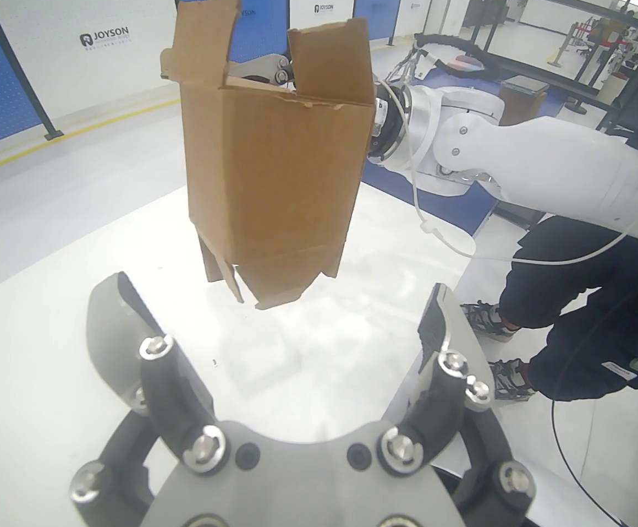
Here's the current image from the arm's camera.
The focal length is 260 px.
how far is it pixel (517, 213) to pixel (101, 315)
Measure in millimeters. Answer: 2125
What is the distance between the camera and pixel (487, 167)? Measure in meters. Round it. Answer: 0.26
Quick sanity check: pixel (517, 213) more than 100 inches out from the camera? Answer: Nope
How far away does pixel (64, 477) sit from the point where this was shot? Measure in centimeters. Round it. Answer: 24
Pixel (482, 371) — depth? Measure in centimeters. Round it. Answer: 9
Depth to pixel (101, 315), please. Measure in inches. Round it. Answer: 3
